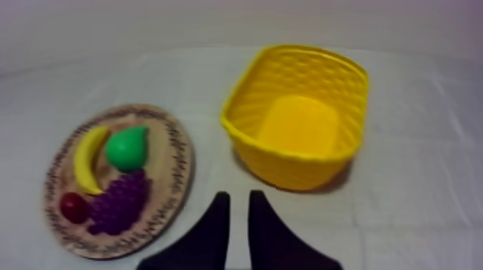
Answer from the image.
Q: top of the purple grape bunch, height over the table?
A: 5.3 cm
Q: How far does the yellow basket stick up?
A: 11.2 cm
